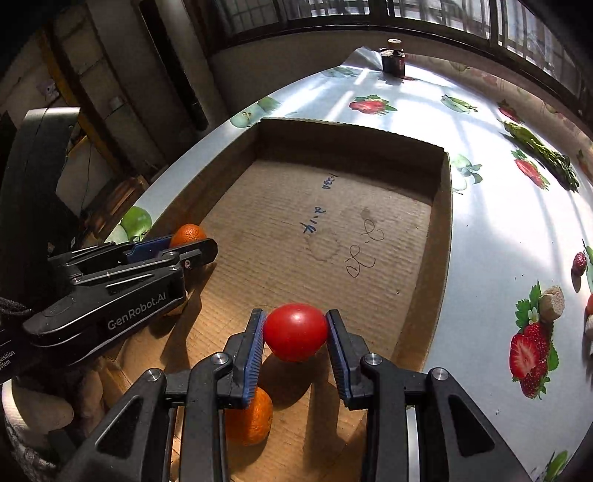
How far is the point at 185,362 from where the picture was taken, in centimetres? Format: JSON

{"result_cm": 13.5}

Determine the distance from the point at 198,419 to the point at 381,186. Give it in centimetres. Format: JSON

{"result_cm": 19.9}

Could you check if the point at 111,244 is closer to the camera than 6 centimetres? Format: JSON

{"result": false}

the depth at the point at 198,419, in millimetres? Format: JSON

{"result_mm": 48}

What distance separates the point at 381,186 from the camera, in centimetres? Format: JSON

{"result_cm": 18.1}

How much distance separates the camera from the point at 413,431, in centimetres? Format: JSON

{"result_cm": 8.9}

